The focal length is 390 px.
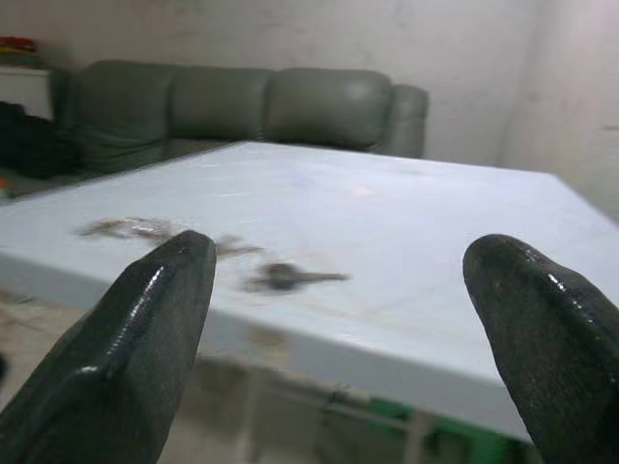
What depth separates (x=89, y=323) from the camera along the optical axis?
0.061 m

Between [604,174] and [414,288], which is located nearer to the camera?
[414,288]

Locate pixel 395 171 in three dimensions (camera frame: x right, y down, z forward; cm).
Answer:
(17.7, -11.0, 82.0)

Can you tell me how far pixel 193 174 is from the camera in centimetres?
70.8

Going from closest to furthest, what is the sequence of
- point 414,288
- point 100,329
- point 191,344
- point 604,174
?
1. point 100,329
2. point 191,344
3. point 414,288
4. point 604,174

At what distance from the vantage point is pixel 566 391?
66mm

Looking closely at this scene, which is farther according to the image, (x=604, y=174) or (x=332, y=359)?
(x=604, y=174)

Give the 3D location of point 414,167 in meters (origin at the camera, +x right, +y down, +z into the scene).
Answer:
(0.228, -0.124, 0.860)

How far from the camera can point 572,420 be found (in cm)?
6.4

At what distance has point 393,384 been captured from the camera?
26.6 centimetres

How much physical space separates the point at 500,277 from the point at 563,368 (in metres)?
0.024

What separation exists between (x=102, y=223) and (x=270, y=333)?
26.4cm

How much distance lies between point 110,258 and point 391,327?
0.258 metres

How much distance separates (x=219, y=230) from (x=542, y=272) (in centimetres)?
39.2

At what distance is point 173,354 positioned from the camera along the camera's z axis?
7.4cm

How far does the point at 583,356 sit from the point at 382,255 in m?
0.348

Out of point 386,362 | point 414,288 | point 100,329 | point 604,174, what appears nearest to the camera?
point 100,329

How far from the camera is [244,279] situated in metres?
0.340

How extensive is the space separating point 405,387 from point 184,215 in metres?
0.330

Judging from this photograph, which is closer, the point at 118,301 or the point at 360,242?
the point at 118,301

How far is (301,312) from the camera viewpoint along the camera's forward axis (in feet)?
0.988

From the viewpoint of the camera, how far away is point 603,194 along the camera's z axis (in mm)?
875

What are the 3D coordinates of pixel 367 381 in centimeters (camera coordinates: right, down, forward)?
(3.9, 10.8, 27.1)
